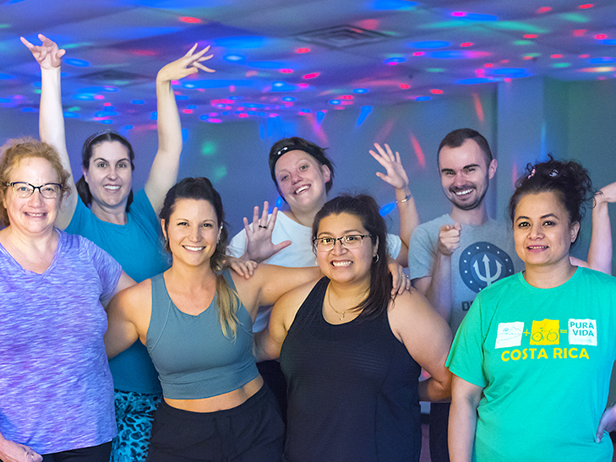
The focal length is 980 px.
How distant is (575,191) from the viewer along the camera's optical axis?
2431 millimetres

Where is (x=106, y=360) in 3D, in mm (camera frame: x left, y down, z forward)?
(529, 340, 2542)

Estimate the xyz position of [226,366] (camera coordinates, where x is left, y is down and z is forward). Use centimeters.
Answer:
(22, 36, 260)

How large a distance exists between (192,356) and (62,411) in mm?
371

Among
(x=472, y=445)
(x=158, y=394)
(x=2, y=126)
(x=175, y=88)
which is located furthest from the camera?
(x=2, y=126)

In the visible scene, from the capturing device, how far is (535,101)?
7337mm

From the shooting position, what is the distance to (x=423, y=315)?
2.51 m

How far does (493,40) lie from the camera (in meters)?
5.93

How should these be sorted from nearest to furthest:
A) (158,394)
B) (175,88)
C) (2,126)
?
(158,394) < (175,88) < (2,126)

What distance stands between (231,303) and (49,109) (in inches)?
31.9

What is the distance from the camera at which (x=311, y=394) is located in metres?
2.46

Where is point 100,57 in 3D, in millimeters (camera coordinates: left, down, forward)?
(1345, -1130, 6266)

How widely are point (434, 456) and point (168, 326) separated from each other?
3.24 ft

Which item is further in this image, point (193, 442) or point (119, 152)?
point (119, 152)

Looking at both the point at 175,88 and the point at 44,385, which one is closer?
the point at 44,385

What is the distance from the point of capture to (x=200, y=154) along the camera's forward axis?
32.1ft

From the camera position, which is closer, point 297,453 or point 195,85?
point 297,453

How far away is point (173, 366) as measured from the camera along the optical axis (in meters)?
2.59

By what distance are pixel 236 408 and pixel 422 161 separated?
5930 mm

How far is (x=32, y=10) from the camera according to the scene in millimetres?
5036

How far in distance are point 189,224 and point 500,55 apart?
4258 mm

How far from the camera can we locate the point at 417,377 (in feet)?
8.34

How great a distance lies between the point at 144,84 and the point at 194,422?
517cm
